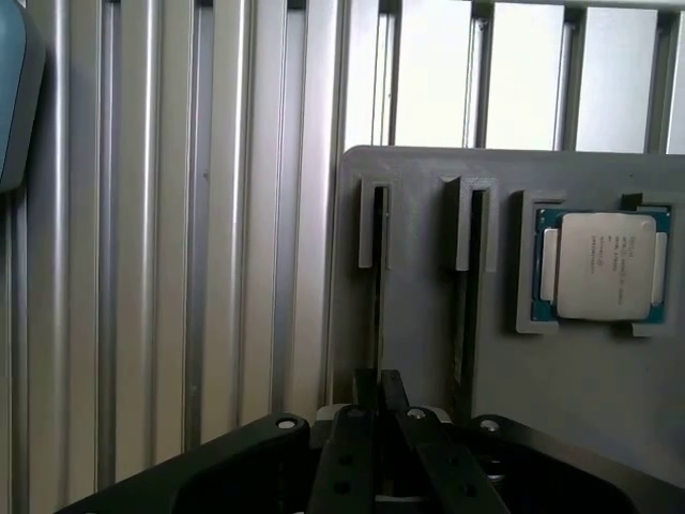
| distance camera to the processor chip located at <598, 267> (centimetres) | 16.3 |
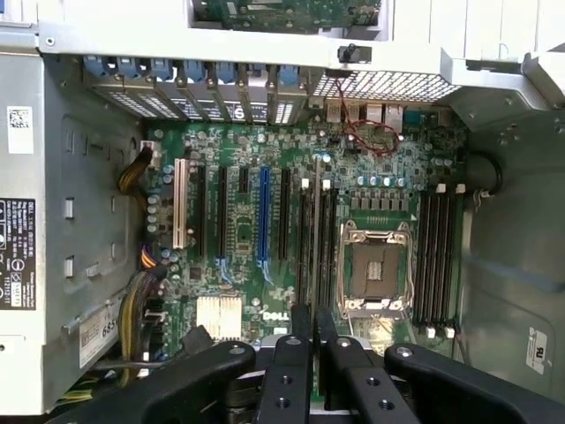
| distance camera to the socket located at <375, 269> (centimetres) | 36.2 |
